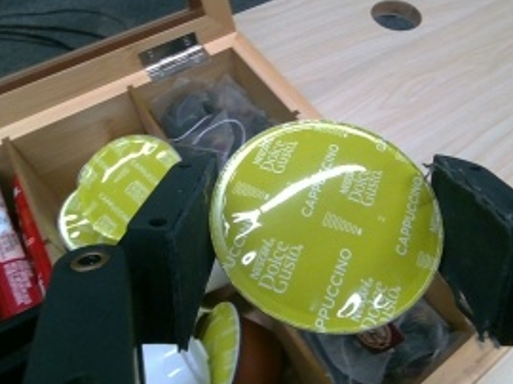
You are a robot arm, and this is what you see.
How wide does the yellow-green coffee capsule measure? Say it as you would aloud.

Forty-six millimetres

